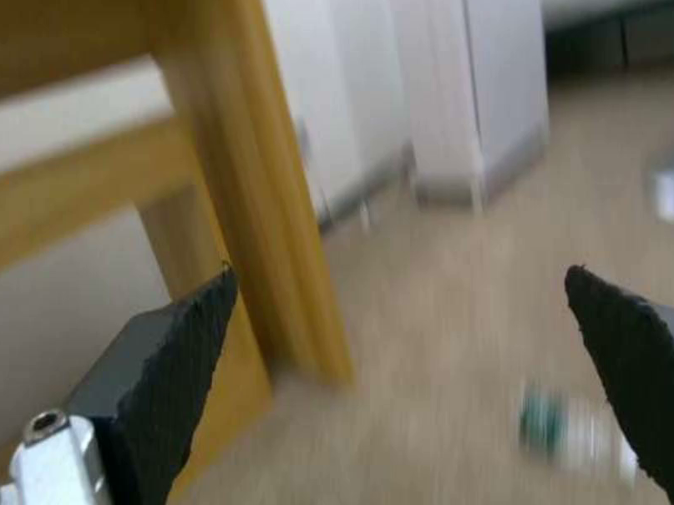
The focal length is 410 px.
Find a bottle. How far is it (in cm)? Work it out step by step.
Position in the image: (560, 427)
Edge pixels: (568, 469), (588, 403)
Apparent size = sqrt((588 - 568)^2 + (469 - 403)^2) = 69 px
True size: about 10.0 cm
Depth = focal length * true size / apparent size = 410 * 10.0 / 69 = 59.4 cm
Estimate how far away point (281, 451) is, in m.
0.74
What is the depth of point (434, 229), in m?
1.29
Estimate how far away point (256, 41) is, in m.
0.60
